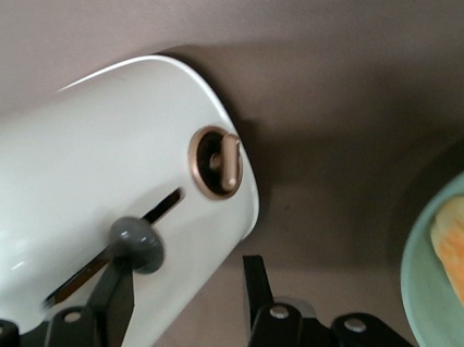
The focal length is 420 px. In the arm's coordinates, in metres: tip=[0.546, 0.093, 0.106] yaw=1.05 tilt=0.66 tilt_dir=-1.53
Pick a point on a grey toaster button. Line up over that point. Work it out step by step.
Grey toaster button: at (136, 242)
Where the gripper would land: (304, 143)
Error right in the picture ≈ -0.018 m
Error up in the picture ≈ 0.008 m, ignoring height (the point only appears below the landing spot because of the viewpoint)
Picture right, in the arm's axes = (cos(yaw), sin(yaw)) = (cos(1.05), sin(1.05)) = (0.498, 0.867)
Picture up, in the arm's axes = (-sin(yaw), cos(yaw)) = (-0.867, 0.498)
Move = error right × picture right + error up × picture up = -0.018 × (0.498, 0.867) + 0.008 × (-0.867, 0.498) = (-0.016, -0.012) m
Goal = tip + move = (0.546, 0.093) + (-0.016, -0.012) = (0.530, 0.081) m
Distance to move = √((-0.016)² + (-0.012)²) = 0.02000 m
Lined up to begin with (within 0.02 m)? 0.02000 ≥ 0.02, so no
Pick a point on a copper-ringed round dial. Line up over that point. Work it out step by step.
Copper-ringed round dial: at (217, 163)
Where the gripper would land: (304, 143)
Error right in the picture ≈ -0.026 m
Error up in the picture ≈ 0.005 m, ignoring height (the point only appears below the landing spot because of the viewpoint)
Picture right, in the arm's axes = (cos(yaw), sin(yaw)) = (cos(1.05), sin(1.05)) = (0.498, 0.867)
Picture up, in the arm's axes = (-sin(yaw), cos(yaw)) = (-0.867, 0.498)
Move = error right × picture right + error up × picture up = -0.026 × (0.498, 0.867) + 0.005 × (-0.867, 0.498) = (-0.017, -0.020) m
Goal = tip + move = (0.546, 0.093) + (-0.017, -0.020) = (0.529, 0.073) m
Distance to move = √((-0.017)² + (-0.020)²) = 0.026 m
Lined up to begin with (within 0.02 m)? 0.026 ≥ 0.02, so no
